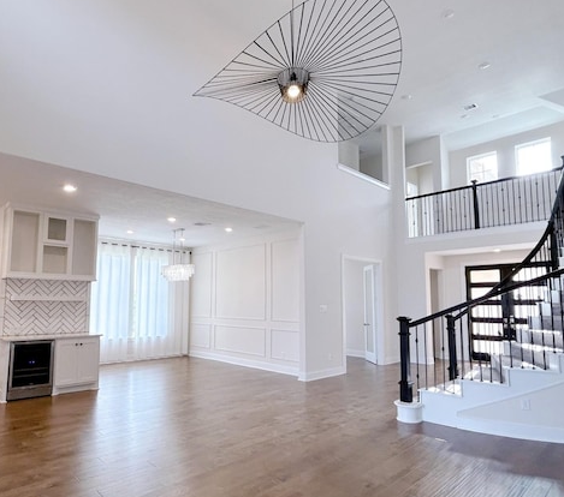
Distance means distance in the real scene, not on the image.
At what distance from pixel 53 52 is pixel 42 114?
2.36ft

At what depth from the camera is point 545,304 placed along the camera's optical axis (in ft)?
18.2

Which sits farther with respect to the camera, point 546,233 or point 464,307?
point 546,233

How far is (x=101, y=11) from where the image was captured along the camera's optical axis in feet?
14.7

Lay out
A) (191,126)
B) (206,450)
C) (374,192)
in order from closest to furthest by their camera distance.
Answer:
(206,450), (191,126), (374,192)

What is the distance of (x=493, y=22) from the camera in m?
6.43

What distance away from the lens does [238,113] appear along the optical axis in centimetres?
609

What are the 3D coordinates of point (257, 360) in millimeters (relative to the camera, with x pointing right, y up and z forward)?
(-540, -2387, 8129)

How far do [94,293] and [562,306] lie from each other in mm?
8192

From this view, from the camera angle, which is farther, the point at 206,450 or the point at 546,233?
the point at 546,233

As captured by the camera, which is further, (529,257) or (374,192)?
(374,192)

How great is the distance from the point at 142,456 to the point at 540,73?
9122 millimetres

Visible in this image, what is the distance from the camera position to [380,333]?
8.93m

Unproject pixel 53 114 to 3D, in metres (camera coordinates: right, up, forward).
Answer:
(-2.48, 1.45, 4.01)

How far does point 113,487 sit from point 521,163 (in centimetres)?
1112

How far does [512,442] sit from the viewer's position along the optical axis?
4.05 meters

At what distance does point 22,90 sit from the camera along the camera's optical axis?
12.4ft

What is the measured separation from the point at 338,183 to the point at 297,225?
149 cm

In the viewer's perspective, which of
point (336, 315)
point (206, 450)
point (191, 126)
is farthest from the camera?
point (336, 315)

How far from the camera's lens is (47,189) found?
4.82 metres

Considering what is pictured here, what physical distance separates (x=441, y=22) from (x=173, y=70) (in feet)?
13.8

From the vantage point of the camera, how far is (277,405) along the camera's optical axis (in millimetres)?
5174

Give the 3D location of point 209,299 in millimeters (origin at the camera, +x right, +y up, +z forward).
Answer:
(-1823, -1278, 9455)
